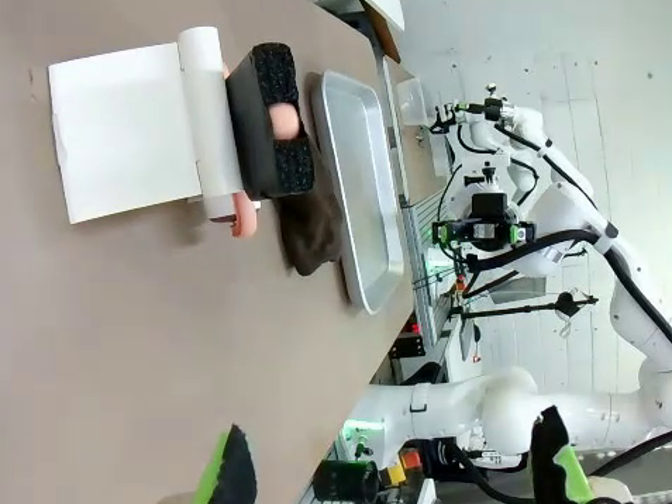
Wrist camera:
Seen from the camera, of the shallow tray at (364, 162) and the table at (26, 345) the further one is the shallow tray.
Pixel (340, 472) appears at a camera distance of 35 inches.
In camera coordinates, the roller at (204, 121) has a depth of 12 inches.
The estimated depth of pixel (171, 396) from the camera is 14 inches.
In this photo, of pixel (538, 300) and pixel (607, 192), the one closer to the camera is pixel (538, 300).
